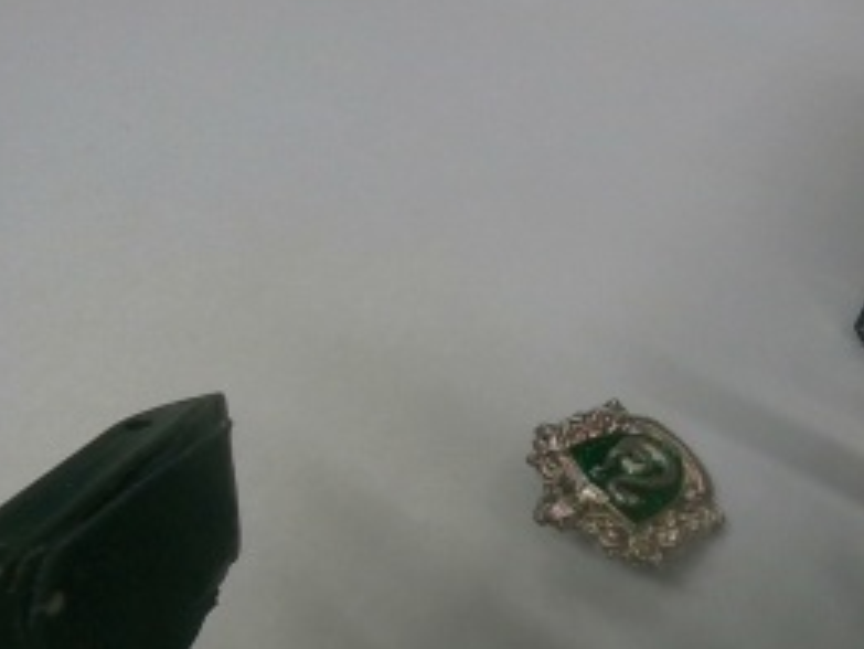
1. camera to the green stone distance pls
The depth is 14cm.
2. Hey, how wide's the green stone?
2cm or so.
